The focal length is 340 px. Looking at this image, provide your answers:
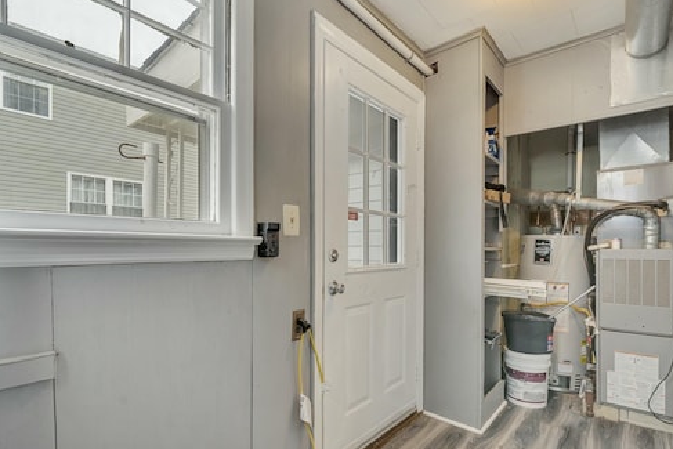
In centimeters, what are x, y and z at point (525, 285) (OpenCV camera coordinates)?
(123, 40, 215)

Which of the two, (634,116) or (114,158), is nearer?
(114,158)

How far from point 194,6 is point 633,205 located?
2.81 metres

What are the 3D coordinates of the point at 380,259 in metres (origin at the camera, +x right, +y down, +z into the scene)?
(0.27, 0.22, 2.06)

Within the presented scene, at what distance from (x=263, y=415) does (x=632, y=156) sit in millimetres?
2971

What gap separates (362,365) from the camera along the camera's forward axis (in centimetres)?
185

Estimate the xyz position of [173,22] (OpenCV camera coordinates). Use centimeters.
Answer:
(-57, -70, 126)

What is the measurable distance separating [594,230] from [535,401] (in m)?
1.33

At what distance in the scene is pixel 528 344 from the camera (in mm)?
2336

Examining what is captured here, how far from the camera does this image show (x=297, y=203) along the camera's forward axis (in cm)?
156

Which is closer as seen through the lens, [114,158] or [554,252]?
[114,158]

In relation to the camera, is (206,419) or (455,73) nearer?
(206,419)

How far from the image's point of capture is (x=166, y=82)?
1.19 meters

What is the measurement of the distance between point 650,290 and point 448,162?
1517 mm

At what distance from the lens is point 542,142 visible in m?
3.26

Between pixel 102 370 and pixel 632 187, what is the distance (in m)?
3.19

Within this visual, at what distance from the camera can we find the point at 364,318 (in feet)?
6.18

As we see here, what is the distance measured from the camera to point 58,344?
0.90 metres

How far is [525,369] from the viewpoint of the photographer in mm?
2330

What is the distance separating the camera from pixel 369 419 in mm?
1871

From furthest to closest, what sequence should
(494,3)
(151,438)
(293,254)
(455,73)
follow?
(455,73) → (494,3) → (293,254) → (151,438)

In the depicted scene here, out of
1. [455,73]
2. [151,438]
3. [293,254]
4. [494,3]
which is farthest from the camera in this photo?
[455,73]

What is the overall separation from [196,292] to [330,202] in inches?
30.3
